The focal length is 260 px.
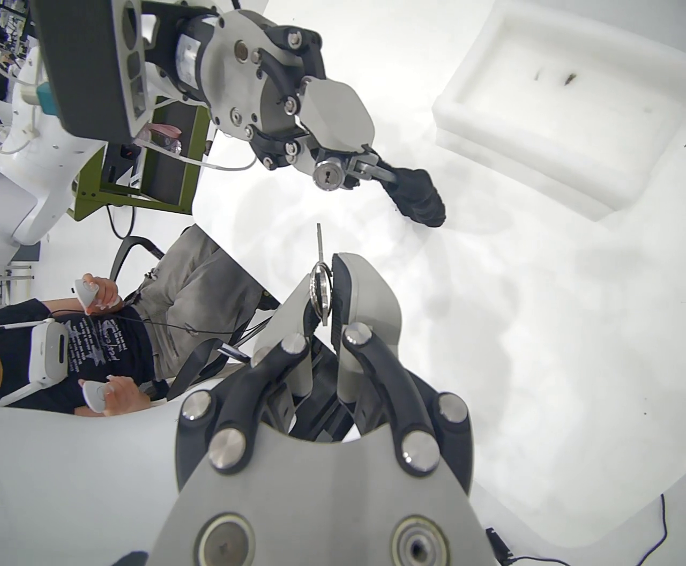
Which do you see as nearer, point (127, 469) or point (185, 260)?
point (127, 469)

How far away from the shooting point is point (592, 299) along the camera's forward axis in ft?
0.958

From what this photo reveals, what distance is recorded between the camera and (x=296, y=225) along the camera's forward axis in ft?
1.672

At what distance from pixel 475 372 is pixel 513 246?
18.3cm

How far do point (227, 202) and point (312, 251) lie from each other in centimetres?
27.4

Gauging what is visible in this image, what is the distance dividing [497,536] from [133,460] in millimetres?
1270

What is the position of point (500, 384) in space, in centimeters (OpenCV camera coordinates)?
(22.9, 15.4, 34.4)

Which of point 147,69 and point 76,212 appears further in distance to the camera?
point 76,212

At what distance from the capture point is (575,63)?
0.906 ft

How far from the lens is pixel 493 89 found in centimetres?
32.4

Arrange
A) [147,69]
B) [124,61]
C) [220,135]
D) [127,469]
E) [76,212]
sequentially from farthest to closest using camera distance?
[76,212] > [220,135] > [127,469] > [147,69] > [124,61]

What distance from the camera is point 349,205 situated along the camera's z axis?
0.452 meters

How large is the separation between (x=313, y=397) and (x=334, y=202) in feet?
2.168

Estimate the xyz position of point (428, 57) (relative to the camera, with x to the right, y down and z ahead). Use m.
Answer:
(0.144, -0.336, 0.377)

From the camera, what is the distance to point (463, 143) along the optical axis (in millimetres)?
358

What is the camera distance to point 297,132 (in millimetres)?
182

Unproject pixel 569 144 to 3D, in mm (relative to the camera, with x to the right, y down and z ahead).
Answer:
(285, -156, 288)

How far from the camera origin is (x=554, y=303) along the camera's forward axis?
1.025 ft

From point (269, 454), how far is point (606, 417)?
1.442 feet

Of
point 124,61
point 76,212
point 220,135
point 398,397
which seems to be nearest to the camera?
point 398,397

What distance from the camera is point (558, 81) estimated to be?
288 millimetres

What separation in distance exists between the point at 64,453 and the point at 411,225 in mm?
516

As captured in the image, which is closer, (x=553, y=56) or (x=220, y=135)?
(x=553, y=56)
